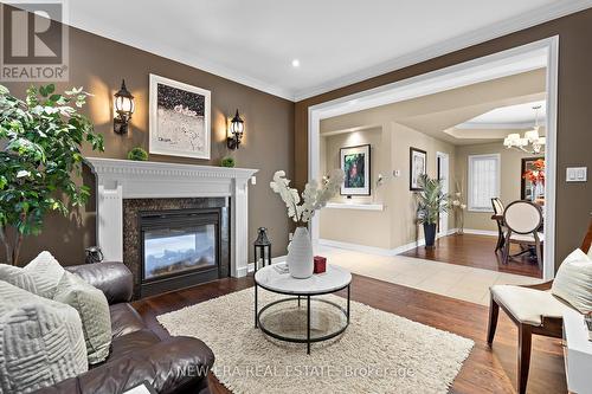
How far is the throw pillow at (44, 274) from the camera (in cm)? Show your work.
Edge pixels: (27, 264), (54, 295)
Real span ≈ 19.5 cm
Apparent span = √((54 - 27)² + (295 - 264)²) = 41 px
Focal length ≈ 290 px
Depth = focal length × real span / apparent span = 290 × 19.5 / 41 = 137.9 cm
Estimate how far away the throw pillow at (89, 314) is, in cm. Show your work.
Edge pixels: (64, 270), (109, 354)
Real span ≈ 39.6 cm
Apparent span = √((109 - 64)² + (354 - 270)²) = 95 px
Depth = focal length × real span / apparent span = 290 × 39.6 / 95 = 120.9 cm
